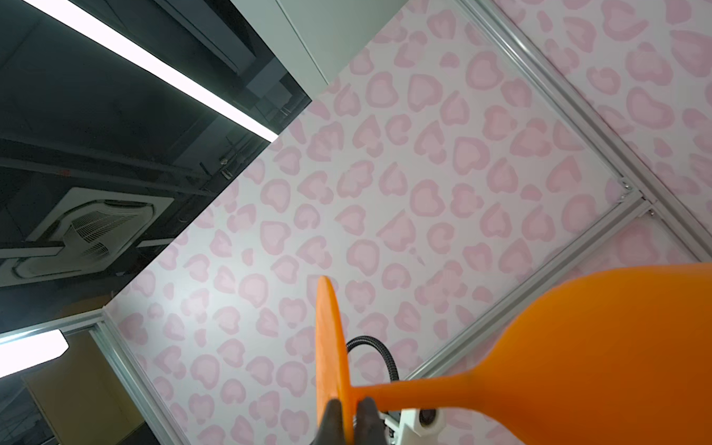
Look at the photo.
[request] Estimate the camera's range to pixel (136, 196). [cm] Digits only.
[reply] 263
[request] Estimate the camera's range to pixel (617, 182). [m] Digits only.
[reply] 0.66
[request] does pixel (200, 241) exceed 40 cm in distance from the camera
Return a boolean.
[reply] True
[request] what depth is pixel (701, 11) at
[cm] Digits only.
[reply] 40
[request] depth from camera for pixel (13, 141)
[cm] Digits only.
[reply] 189
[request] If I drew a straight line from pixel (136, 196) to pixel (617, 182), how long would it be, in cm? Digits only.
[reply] 291
